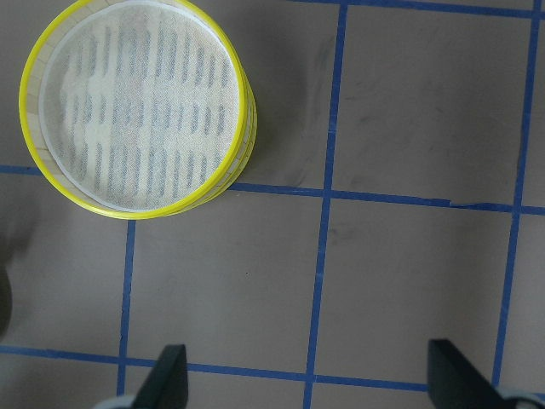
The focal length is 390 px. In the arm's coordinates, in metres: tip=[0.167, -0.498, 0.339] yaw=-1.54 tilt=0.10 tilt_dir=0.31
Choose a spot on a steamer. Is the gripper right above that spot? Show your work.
Steamer: at (136, 116)
Going straight down, the gripper lands at: (292, 250)
Error right in the picture ≈ -0.159 m
Error up in the picture ≈ 0.153 m
Picture right, in the arm's axes = (cos(yaw), sin(yaw)) = (cos(-1.54), sin(-1.54)) = (0.031, -1.000)
Picture up, in the arm's axes = (-sin(yaw), cos(yaw)) = (1.000, 0.031)
Move = error right × picture right + error up × picture up = -0.159 × (0.031, -1.000) + 0.153 × (1.000, 0.031) = (0.148, 0.164) m
New position = tip + move = (0.167, -0.498) + (0.148, 0.164) = (0.315, -0.334) m
Distance to move = √(0.148² + 0.164²) = 0.221 m
Lined up (within 0.02 m)? 0.221 ≥ 0.02, so no
